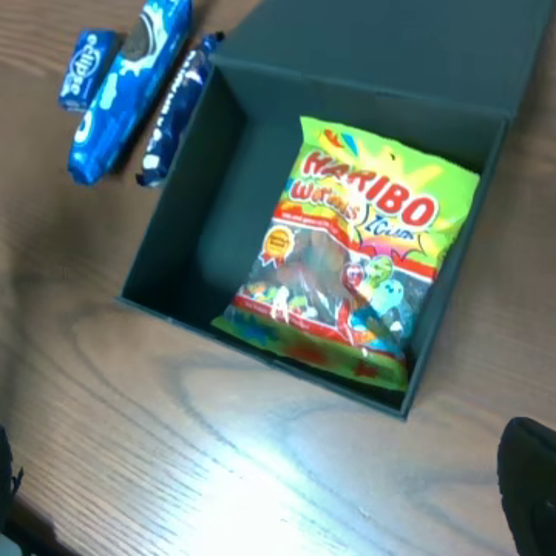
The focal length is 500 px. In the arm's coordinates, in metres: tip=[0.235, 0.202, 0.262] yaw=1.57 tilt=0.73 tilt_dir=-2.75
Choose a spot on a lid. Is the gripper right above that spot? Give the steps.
Lid: pixel (445, 48)
Going straight down, the gripper lands at: (376, 413)
Gap right in the picture ≈ 0.061 m
Gap up in the picture ≈ 0.231 m
Picture right, in the arm's axes = (cos(yaw), sin(yaw)) = (cos(1.57), sin(1.57)) = (0.001, 1.000)
Picture up, in the arm's axes = (-sin(yaw), cos(yaw)) = (-1.000, 0.001)
Move = gap right × picture right + gap up × picture up = 0.061 × (0.001, 1.000) + 0.231 × (-1.000, 0.001) = (-0.231, 0.061) m
New position = tip + move = (0.235, 0.202) + (-0.231, 0.061) = (0.004, 0.263) m
Length of the move = √((-0.231)² + 0.061²) = 0.239 m
Lined up (within 0.02 m)? 0.239 ≥ 0.02, so no
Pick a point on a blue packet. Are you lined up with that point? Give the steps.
Blue packet: pixel (150, 48)
Going straight down, the gripper lands at: (376, 413)
Gap right in the picture ≈ -0.168 m
Gap up in the picture ≈ 0.298 m
Picture right, in the arm's axes = (cos(yaw), sin(yaw)) = (cos(1.57), sin(1.57)) = (0.001, 1.000)
Picture up, in the arm's axes = (-sin(yaw), cos(yaw)) = (-1.000, 0.001)
Move = gap right × picture right + gap up × picture up = -0.168 × (0.001, 1.000) + 0.298 × (-1.000, 0.001) = (-0.298, -0.168) m
New position = tip + move = (0.235, 0.202) + (-0.298, -0.168) = (-0.063, 0.034) m
Length of the move = √((-0.298)² + (-0.168)²) = 0.342 m
Lined up (within 0.02 m)? 0.342 ≥ 0.02, so no
